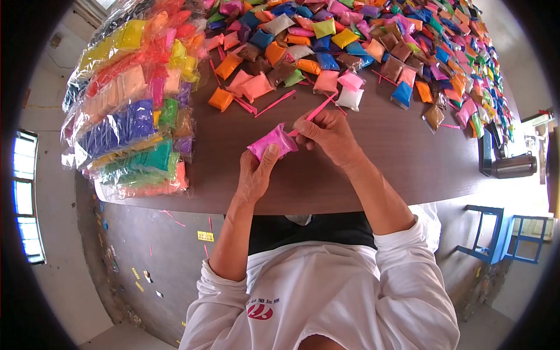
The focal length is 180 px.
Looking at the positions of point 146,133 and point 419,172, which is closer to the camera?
point 146,133

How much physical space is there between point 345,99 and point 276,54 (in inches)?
7.33

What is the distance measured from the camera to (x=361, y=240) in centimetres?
43.0

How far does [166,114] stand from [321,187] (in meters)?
0.34

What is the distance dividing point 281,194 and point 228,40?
431 mm

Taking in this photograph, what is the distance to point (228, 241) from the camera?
0.994 feet

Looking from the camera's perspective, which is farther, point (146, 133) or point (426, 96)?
point (426, 96)

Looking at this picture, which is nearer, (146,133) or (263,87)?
(146,133)

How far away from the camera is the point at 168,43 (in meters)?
0.24

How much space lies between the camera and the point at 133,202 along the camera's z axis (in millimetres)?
371

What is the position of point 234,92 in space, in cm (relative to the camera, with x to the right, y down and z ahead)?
(-12.1, -17.6, 35.7)

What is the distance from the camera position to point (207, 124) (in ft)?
1.23

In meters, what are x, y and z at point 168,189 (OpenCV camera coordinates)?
(-0.263, 0.037, 0.326)

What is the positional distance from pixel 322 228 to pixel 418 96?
45.1 cm

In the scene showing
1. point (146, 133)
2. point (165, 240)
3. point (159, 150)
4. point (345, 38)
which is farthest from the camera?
point (165, 240)

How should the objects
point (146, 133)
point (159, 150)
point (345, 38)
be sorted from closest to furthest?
point (146, 133) → point (159, 150) → point (345, 38)

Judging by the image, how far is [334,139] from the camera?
258 millimetres

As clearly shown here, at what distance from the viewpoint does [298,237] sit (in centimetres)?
45.8

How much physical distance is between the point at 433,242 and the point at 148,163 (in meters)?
1.06

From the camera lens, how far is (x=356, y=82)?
333 mm

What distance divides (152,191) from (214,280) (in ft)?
0.82

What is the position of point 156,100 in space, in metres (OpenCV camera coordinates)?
(-0.240, -0.131, 0.239)

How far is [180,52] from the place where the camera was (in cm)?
27.9
